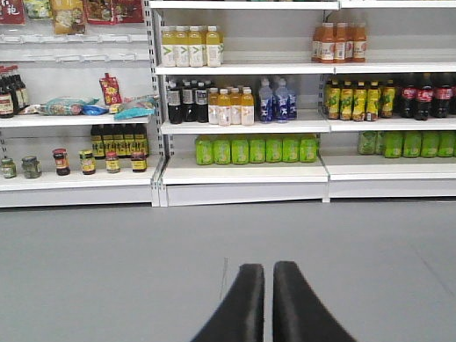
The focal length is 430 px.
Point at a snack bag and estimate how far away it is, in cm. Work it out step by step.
Location: (66, 3)
Endpoints: (53, 13), (83, 10)
Apparent size = √((83 − 53)² + (13 − 10)²) = 30 px
Physical size ≈ 15.0 cm
Depth = focal length × physical size ÷ apparent size = 430 × 15.0 ÷ 30 = 215.0 cm
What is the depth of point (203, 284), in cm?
169.9
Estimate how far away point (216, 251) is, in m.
1.919
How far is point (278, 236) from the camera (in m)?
2.029
